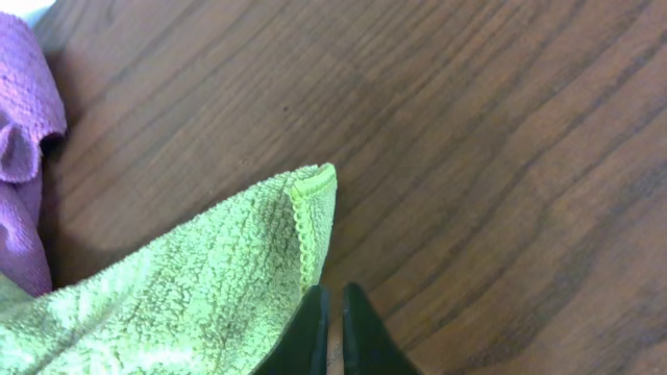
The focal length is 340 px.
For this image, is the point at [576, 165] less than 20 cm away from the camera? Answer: Yes
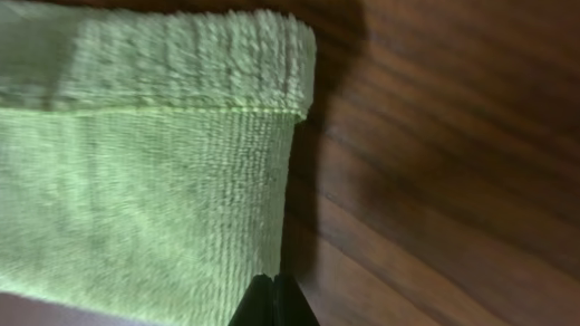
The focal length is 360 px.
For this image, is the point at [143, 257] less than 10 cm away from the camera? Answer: No
